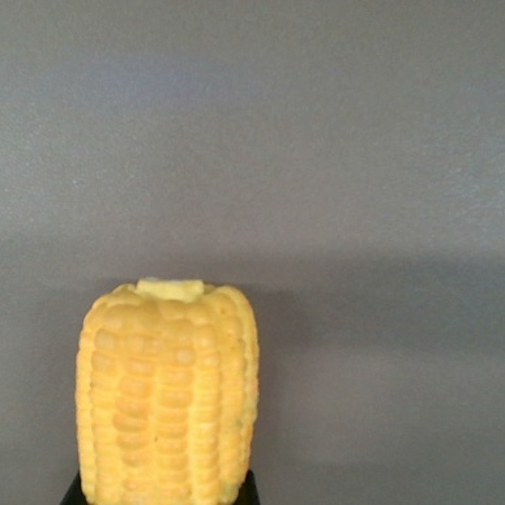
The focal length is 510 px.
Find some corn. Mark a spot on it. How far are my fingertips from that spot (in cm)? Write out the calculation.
Where the fingertips would meet: at (168, 499), depth ≈ 16.4 cm
Corn: at (167, 359), depth ≈ 11.9 cm
Forward = object depth - fingertip depth = 11.9 - 16.4 = -4.5 cm
Right of the fingertips ≈ 0.3 cm
Down from the fingertips ≈ -4.9 cm
Distance = √(forward² + right² + down²) = √((-4.5)² + 0.3² + (-4.9)²) = 6.7 cm
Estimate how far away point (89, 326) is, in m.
0.128
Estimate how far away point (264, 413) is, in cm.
16.5
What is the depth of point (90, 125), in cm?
15.2
